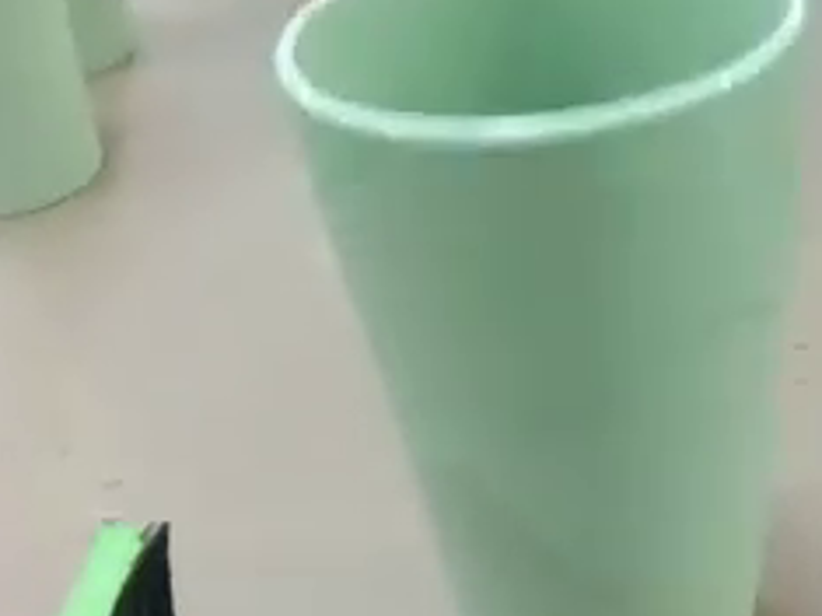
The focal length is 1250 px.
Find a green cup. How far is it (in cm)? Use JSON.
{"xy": [480, 218], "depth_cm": 18.0}
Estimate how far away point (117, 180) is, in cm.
53.5
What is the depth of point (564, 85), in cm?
25.3
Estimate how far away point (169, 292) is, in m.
0.450
